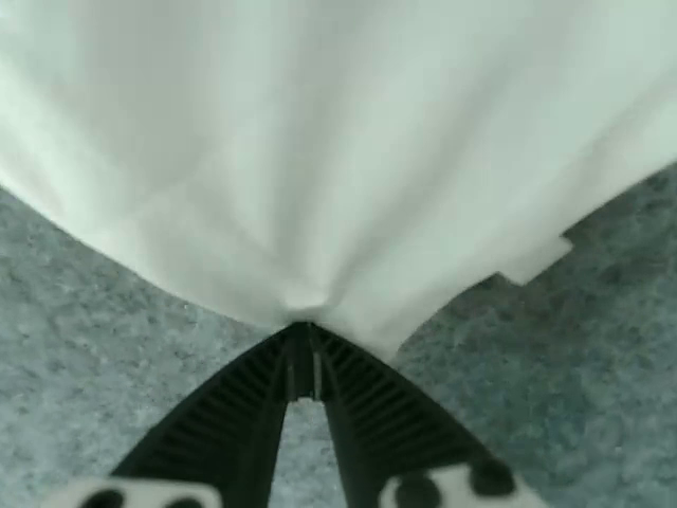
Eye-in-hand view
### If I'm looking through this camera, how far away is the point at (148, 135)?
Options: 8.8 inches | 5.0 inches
5.0 inches

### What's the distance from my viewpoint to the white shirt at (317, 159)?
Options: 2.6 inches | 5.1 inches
5.1 inches

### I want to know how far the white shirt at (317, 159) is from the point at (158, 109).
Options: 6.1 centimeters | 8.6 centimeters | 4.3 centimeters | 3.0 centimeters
4.3 centimeters

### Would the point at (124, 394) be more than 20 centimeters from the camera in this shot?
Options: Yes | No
No

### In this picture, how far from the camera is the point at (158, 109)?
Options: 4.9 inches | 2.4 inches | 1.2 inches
4.9 inches

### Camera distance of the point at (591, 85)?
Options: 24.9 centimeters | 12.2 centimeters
12.2 centimeters

